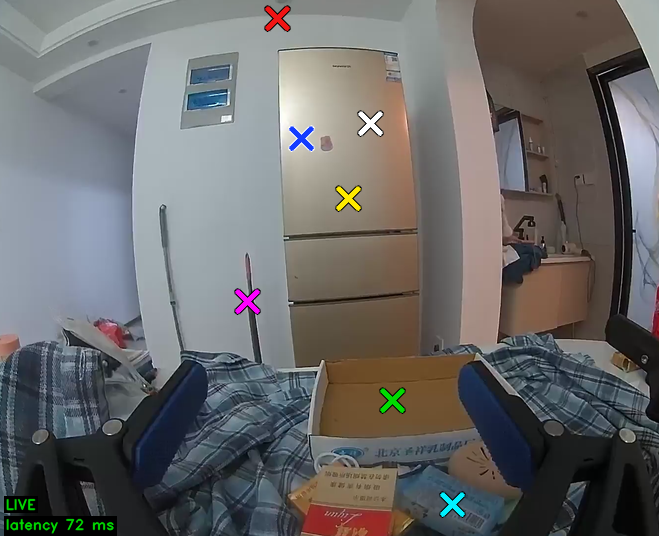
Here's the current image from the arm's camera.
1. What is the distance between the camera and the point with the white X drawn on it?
43.3 inches
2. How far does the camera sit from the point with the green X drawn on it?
14.8 inches
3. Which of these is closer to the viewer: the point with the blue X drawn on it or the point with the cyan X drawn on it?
The point with the cyan X drawn on it
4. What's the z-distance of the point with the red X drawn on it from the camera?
57.2 inches
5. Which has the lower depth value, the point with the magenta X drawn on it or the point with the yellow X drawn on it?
The point with the yellow X drawn on it
